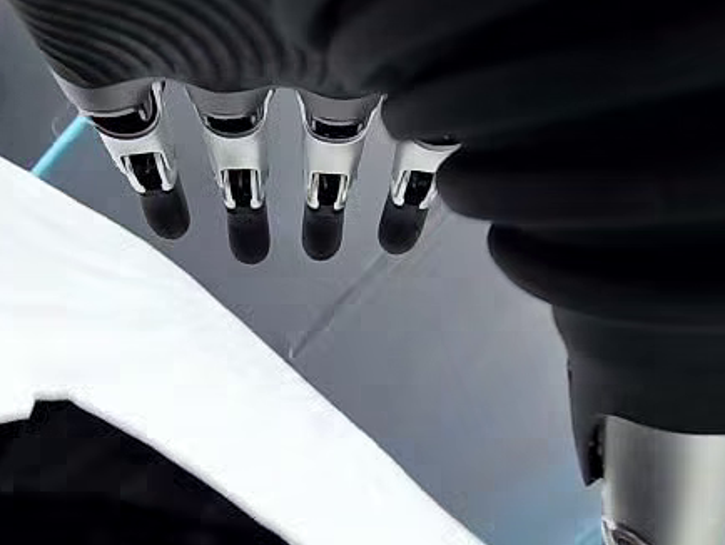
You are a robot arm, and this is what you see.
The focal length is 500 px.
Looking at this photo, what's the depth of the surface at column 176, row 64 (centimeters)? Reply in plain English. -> The distance between the lens and the surface at column 176, row 64 is 9 centimeters.
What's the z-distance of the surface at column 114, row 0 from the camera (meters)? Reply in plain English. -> The range from the camera to the surface at column 114, row 0 is 0.07 meters.
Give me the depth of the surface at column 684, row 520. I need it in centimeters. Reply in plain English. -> Looking through the camera, the surface at column 684, row 520 is about 7 centimeters away.
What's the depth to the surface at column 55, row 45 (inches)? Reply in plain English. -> The surface at column 55, row 45 lies at roughly 3 inches from the camera.
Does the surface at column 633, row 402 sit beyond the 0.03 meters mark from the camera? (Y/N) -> Y
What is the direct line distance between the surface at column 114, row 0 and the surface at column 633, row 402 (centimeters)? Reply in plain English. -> The distance of the surface at column 114, row 0 from the surface at column 633, row 402 is about 9 centimeters.
